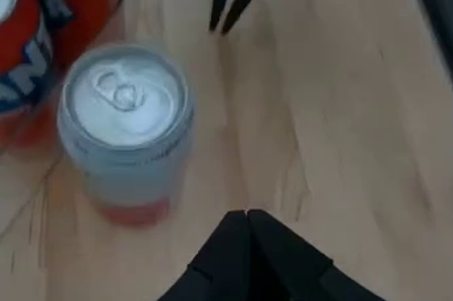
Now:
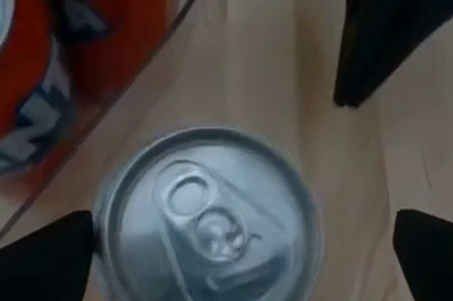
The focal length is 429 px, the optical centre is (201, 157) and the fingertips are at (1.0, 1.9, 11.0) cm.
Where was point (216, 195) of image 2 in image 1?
[123, 79]
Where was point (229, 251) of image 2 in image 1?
[133, 103]
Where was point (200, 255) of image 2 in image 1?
[117, 106]
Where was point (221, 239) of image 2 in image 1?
[129, 98]
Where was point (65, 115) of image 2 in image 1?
[50, 70]
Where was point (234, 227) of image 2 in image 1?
[135, 92]
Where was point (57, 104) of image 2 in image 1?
[46, 58]
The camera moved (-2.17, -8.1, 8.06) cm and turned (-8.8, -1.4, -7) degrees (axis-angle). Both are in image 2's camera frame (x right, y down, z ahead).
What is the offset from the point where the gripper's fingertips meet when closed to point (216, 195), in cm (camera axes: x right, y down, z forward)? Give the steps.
Match in image 1: (123, 79)
Lens distortion: small
Without the rotation = (123, 79) rotated by (8.8, 1.4, 7) degrees = (145, 0)
Shift in y = 0 - 195 = -195 px
Pixels from centre = 0 - 157 = -157 px
Depth = (focal length × move down - pixels from centre × move ahead) / shift = (429 × (-8.1) - (-157) × 8.06) / (-195) = (-3474.9 - (-1265.42)) / (-195) = -2209.48 / (-195) = 11.3 cm
Right of the camera = (x - centre x) × depth / focal length = (216 - 201) × 11.3 / 429 = 0.4 cm
Down from the camera = (y - centre y) × depth / focal length = (195 - 157) × 11.3 / 429 = 1.0 cm
From the fingertips = (right, down, depth) - fingertips = (0.4, 1.0, 11.3) - (1.0, 1.9, 11.0) = (-0.6, -0.9, 0.3) cm
Between the fingers? maybe
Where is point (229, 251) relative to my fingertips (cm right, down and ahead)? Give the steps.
Match in image 1: (133, 103)
Lens distortion: small
Without the rotation = (133, 103) rotated by (8.8, 1.4, 7) degrees = (153, 27)
Shift in y = 27 - 251 = -224 px
Pixels from centre = 27 - 157 = -130 px
Depth = (focal length × move down - pixels from centre × move ahead) / shift = (429 × (-8.1) - (-130) × 8.06) / (-224) = (-3474.9 - (-1047.8)) / (-224) = -2427.1 / (-224) = 10.8 cm
Right of the camera = (x - centre x) × depth / focal length = (229 - 201) × 10.8 / 429 = 0.7 cm
Down from the camera = (y - centre y) × depth / focal length = (251 - 157) × 10.8 / 429 = 2.4 cm
From the fingertips = (right, down, depth) - fingertips = (0.7, 2.4, 10.8) - (1.0, 1.9, 11.0) = (-0.3, 0.5, -0.2) cm
Between the fingers? yes
